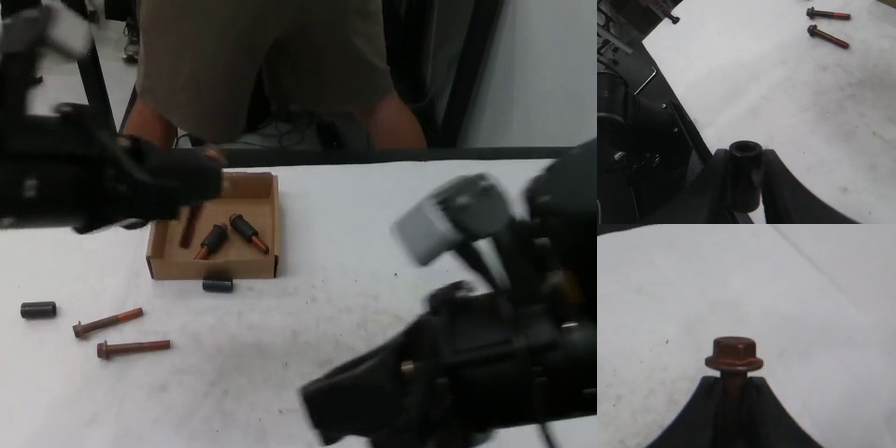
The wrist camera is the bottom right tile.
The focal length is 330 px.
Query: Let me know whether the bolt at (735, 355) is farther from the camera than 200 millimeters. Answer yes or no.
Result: no
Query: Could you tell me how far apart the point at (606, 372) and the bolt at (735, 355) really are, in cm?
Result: about 33.7 centimeters
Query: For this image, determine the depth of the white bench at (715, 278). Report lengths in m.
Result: about 0.598 meters
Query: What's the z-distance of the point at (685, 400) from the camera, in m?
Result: about 0.431 meters
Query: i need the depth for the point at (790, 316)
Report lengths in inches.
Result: about 24.9 inches
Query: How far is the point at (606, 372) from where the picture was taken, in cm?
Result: about 40.5 centimeters
